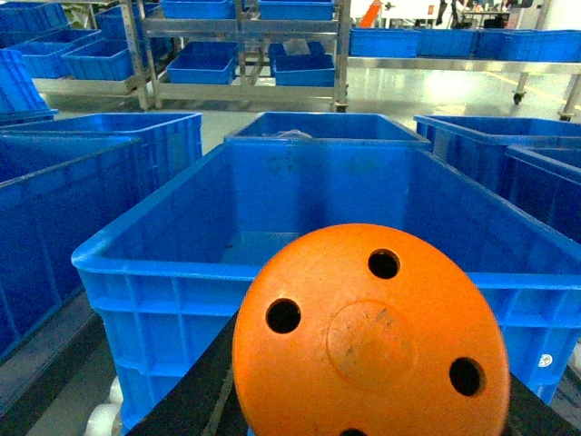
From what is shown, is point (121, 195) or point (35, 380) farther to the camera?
point (121, 195)

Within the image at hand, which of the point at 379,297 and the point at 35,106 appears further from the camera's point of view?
the point at 35,106

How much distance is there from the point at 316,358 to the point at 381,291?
0.02m

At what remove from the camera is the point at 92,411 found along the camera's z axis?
31.8 centimetres

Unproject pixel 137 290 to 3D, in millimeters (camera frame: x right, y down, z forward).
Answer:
(-90, 36, 205)

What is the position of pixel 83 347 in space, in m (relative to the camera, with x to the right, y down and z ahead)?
(-0.215, 0.121, 0.365)

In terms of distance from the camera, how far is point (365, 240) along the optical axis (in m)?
0.07

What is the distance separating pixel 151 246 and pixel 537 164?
517 millimetres

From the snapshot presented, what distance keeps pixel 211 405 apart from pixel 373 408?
1.14 inches

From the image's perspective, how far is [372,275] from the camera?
0.07 meters

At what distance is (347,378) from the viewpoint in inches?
2.49

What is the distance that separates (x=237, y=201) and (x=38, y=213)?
0.951 feet

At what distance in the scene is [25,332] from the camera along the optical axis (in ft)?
1.24

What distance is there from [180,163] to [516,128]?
35.45 inches

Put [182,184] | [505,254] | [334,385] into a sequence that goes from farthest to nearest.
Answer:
[182,184] → [505,254] → [334,385]

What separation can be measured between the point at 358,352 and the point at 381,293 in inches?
0.44

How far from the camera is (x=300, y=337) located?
0.07 metres

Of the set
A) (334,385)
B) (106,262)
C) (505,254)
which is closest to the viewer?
(334,385)

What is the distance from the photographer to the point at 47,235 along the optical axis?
40.6 cm

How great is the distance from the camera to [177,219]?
0.35m

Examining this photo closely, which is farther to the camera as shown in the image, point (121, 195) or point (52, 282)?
point (121, 195)

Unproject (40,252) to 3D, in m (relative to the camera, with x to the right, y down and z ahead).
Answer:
(-0.280, 0.027, 0.395)

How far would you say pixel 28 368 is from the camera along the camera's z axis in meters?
0.32
